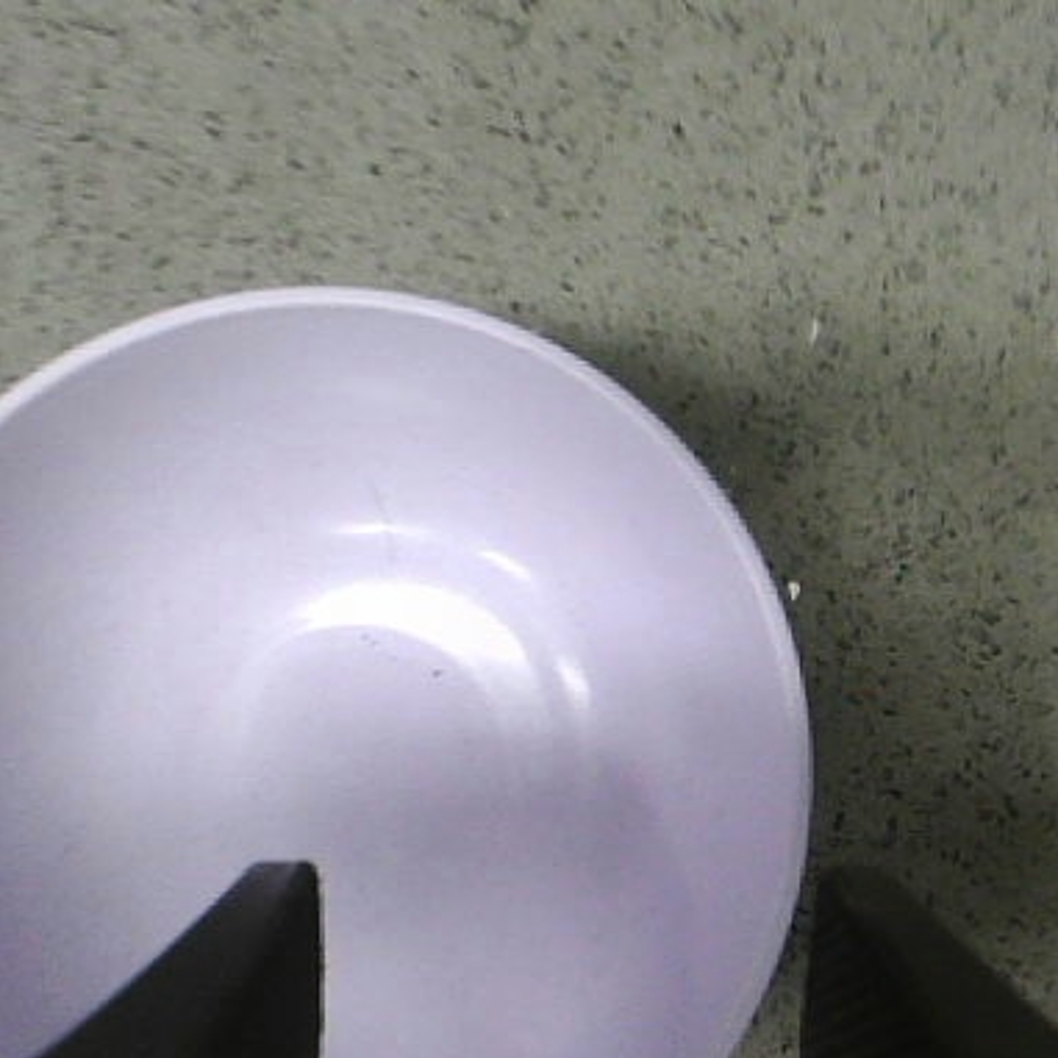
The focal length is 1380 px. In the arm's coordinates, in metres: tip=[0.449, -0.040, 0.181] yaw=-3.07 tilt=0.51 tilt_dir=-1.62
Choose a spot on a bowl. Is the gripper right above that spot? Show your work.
Bowl: at (326, 576)
Spot straight below the gripper: (511, 892)
Offset right in the picture ~ -0.032 m
Offset up in the picture ~ 0.052 m
Picture right, in the arm's axes = (cos(yaw), sin(yaw)) = (cos(-3.07), sin(-3.07)) = (-0.997, -0.072)
Picture up, in the arm's axes = (-sin(yaw), cos(yaw)) = (0.072, -0.997)
Move = offset right * picture right + offset up * picture up = -0.032 * (-0.997, -0.072) + 0.052 * (0.072, -0.997) = (0.036, -0.050) m
Goal = tip + move = (0.449, -0.040) + (0.036, -0.050) = (0.485, -0.090) m
Length of the move = sqrt(0.036**2 + (-0.050)**2) = 0.062 m
Lined up (within 0.02 m)? 0.062 >= 0.02, so no
